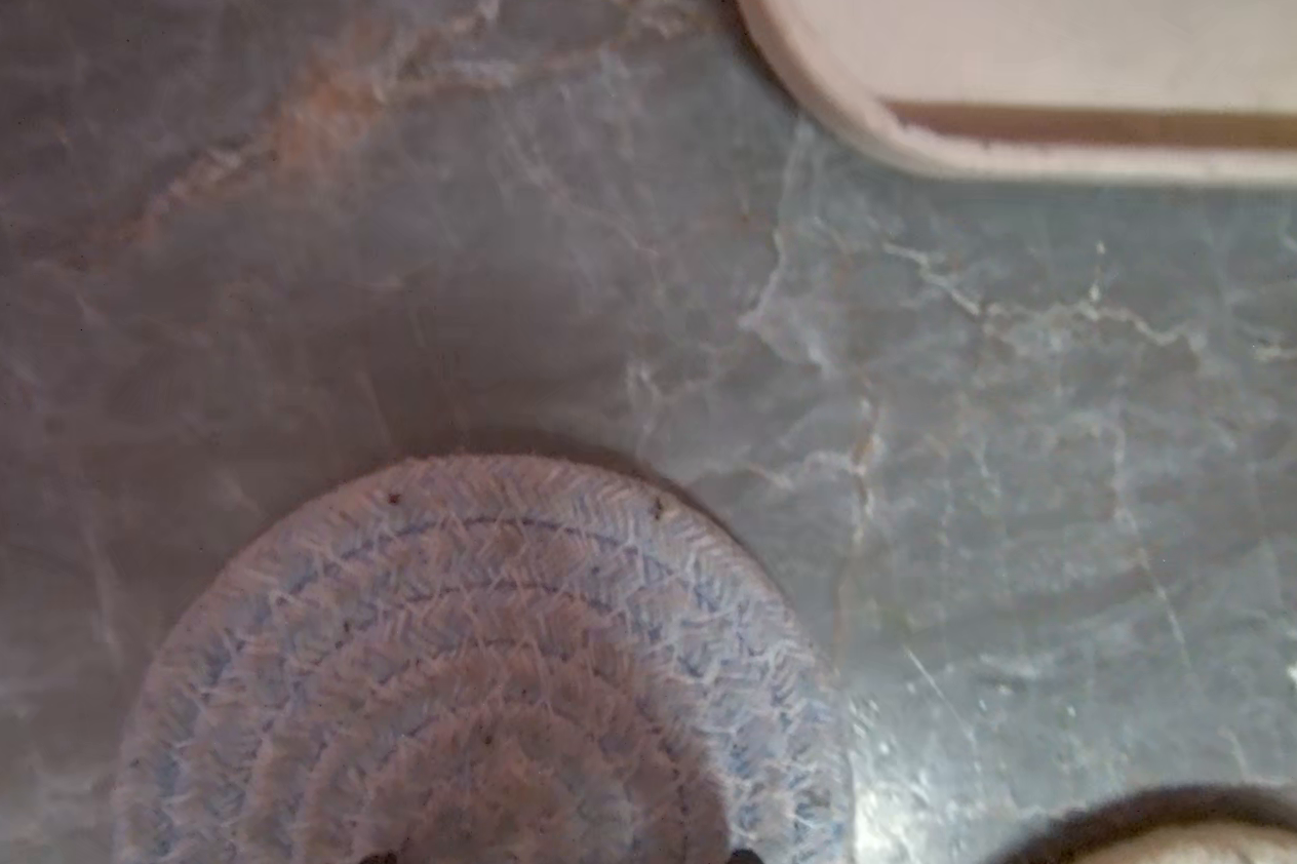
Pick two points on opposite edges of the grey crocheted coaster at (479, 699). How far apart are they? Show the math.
Physical span ≈ 10.4 cm
Edge pixels: (115, 786), (851, 786)
Apparent span = 851 − 115 = 736 px
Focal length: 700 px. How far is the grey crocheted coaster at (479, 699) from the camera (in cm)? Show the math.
Depth = focal length × physical span ÷ apparent span = 700 × 10.4 ÷ 736 = 9.9 cm
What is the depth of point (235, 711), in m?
0.094
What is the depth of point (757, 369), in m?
0.097
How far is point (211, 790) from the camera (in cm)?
9.5
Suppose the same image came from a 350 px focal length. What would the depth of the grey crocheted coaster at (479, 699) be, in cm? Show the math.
Depth = focal length × physical span ÷ apparent span = 350 × 10.4 ÷ 736 = 4.9 cm
